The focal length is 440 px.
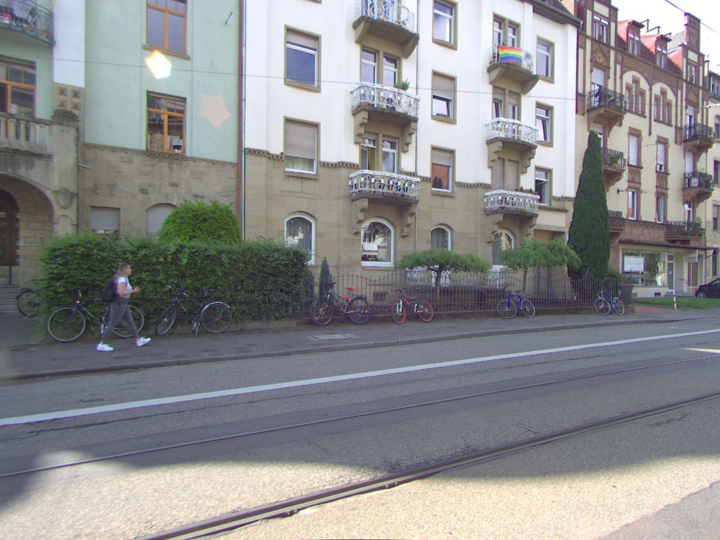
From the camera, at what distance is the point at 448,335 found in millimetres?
10758

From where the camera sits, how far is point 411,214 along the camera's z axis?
67.2 ft

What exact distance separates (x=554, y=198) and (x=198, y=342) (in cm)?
2320

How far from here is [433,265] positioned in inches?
744

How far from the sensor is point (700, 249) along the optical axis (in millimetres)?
34737

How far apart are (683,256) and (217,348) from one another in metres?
36.6

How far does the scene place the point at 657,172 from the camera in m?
31.5

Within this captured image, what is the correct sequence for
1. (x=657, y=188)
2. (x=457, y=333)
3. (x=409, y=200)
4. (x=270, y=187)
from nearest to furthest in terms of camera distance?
(x=457, y=333)
(x=270, y=187)
(x=409, y=200)
(x=657, y=188)

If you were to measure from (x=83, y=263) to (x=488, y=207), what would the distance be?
1804 centimetres

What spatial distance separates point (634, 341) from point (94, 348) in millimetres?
11240

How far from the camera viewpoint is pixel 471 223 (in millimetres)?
22470

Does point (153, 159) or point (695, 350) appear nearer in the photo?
point (695, 350)

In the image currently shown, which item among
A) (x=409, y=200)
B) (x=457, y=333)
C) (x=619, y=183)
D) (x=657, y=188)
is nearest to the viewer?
(x=457, y=333)

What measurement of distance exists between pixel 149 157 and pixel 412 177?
33.7 ft

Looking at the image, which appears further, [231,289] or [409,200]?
[409,200]

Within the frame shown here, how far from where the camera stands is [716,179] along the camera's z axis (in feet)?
118

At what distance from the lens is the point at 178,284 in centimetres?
998

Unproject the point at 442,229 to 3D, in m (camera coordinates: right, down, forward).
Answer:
(4.21, -2.00, 22.63)

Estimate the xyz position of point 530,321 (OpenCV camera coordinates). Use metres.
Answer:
(5.07, 1.49, 13.18)

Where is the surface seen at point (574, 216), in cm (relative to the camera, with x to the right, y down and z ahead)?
(923, -220, 1906)

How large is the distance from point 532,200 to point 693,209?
20227 mm

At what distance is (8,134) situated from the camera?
1159 centimetres

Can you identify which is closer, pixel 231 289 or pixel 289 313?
pixel 231 289
